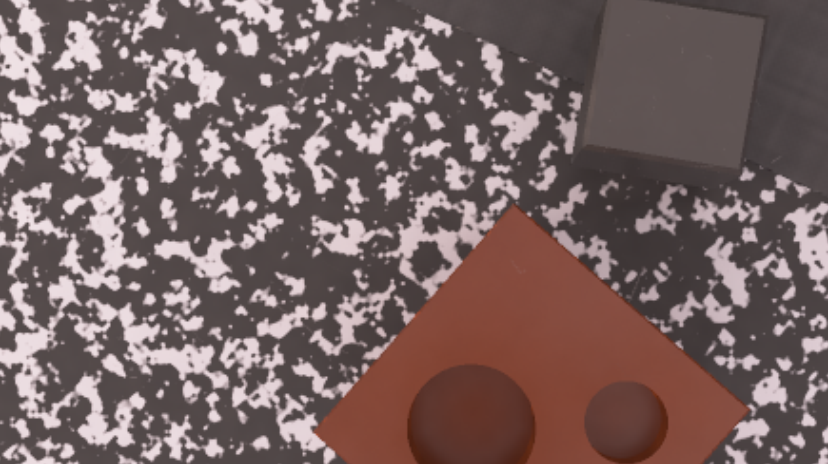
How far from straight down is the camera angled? 4°
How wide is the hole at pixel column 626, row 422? 1.9 centimeters
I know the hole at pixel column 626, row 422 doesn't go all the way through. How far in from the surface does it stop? 1.0 centimeters
